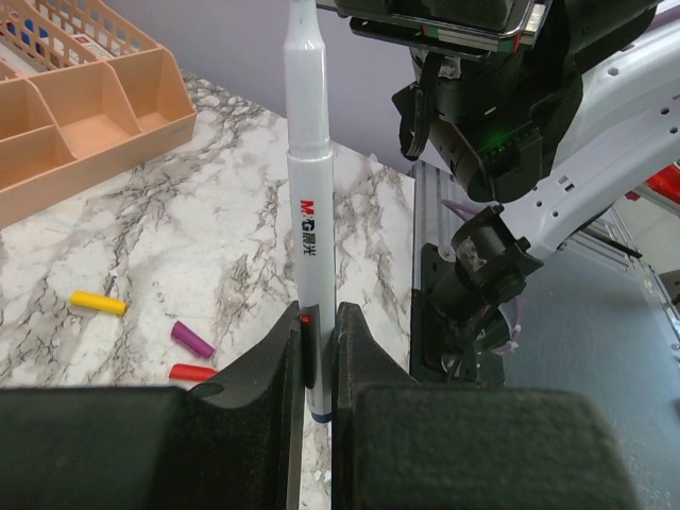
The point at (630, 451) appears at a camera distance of 51 cm.
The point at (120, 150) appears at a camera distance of 43 cm.
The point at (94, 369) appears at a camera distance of 32 cm.
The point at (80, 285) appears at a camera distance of 36 cm.
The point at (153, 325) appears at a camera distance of 36 cm.
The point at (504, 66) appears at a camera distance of 20 cm.
